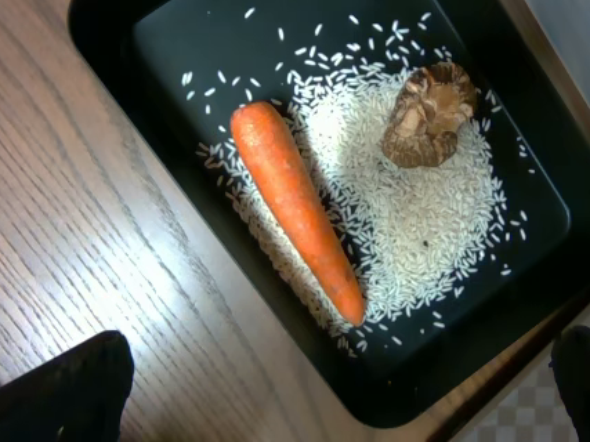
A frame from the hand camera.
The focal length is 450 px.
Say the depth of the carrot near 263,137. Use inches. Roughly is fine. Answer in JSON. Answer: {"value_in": 9}
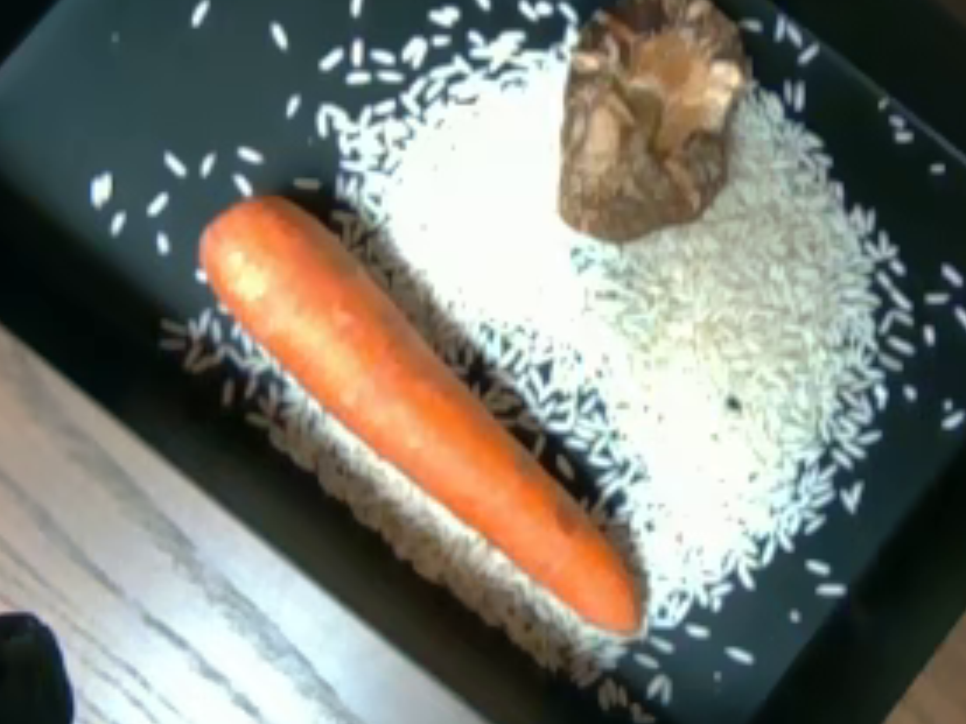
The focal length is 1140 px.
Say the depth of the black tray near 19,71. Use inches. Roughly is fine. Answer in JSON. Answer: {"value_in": 11}
